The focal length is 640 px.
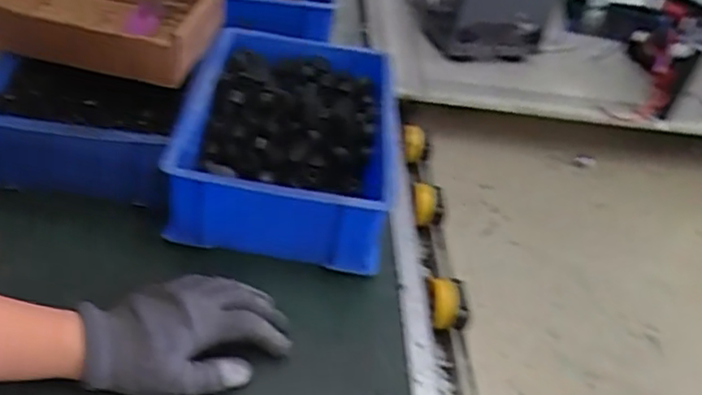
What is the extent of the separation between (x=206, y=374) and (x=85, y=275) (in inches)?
6.75

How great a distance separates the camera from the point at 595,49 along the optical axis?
1.101 metres

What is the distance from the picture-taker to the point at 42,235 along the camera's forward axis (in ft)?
1.753

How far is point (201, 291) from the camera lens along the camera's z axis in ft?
1.548

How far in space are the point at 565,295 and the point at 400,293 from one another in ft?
0.844

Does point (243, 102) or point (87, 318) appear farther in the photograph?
point (243, 102)

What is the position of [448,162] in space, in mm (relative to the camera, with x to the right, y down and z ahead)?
(123, -44, 846)

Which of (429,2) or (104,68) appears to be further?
(429,2)

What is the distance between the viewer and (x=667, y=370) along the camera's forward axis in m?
0.677

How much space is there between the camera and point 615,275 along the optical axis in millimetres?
799

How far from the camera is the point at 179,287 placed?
466 mm

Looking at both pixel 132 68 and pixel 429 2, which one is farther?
pixel 429 2

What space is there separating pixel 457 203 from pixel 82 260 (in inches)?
17.99

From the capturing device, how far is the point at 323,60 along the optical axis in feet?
2.349

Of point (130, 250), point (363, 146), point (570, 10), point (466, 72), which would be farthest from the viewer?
point (570, 10)

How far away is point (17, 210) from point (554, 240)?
2.029 ft

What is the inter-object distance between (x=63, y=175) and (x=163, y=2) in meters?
0.259

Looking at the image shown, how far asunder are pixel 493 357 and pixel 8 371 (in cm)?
43.3

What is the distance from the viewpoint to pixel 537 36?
1.007 metres

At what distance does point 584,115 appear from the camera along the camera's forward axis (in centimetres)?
94.9

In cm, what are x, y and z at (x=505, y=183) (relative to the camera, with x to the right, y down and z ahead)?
(20.1, -1.7, 86.7)

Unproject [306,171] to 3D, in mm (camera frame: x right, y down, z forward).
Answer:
(-47, -27, 656)

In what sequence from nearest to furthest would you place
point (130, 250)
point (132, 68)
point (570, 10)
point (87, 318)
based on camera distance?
1. point (87, 318)
2. point (130, 250)
3. point (132, 68)
4. point (570, 10)
